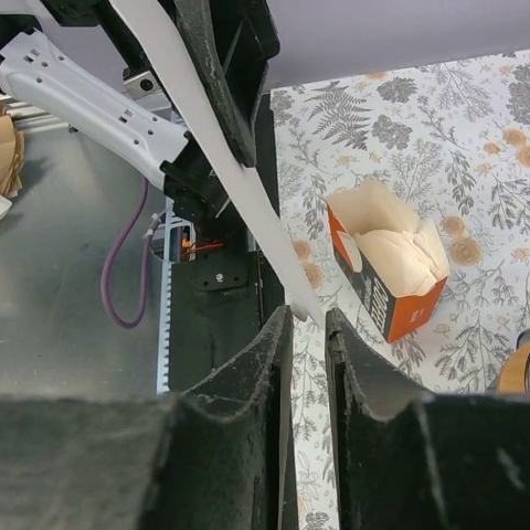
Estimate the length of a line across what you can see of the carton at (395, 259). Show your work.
Physical size: about 15.9 cm
Endpoints: (352, 189), (430, 317)
Size in pixels = sqrt((430 - 352)^2 + (317 - 189)^2) = 150 px
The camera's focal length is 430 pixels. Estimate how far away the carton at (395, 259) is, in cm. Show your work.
Depth = focal length * physical size / size in pixels = 430 * 15.9 / 150 = 45.6 cm
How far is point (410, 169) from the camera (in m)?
0.609
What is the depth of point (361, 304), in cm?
52.5
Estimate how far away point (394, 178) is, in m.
0.605
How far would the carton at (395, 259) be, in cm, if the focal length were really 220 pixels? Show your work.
Depth = focal length * physical size / size in pixels = 220 * 15.9 / 150 = 23.3 cm
